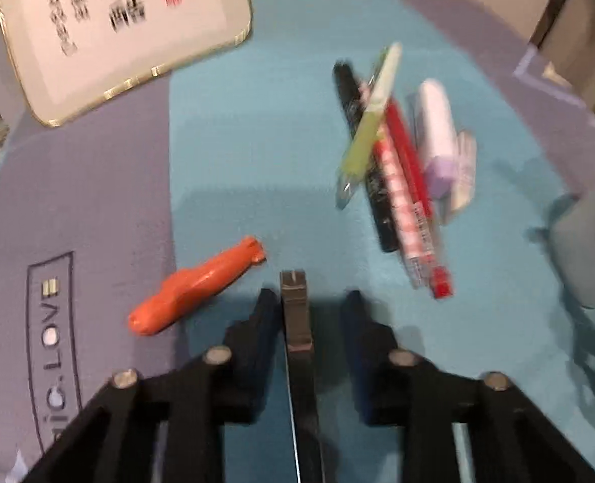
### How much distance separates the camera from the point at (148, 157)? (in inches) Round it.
6 inches

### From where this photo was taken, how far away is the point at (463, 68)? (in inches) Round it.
8 inches

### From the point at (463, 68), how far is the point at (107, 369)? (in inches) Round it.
13 inches

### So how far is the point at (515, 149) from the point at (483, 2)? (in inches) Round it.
23 inches

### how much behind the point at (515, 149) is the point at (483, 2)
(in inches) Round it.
10 inches

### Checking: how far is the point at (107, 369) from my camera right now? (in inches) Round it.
4 inches

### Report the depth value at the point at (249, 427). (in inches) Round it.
4 inches

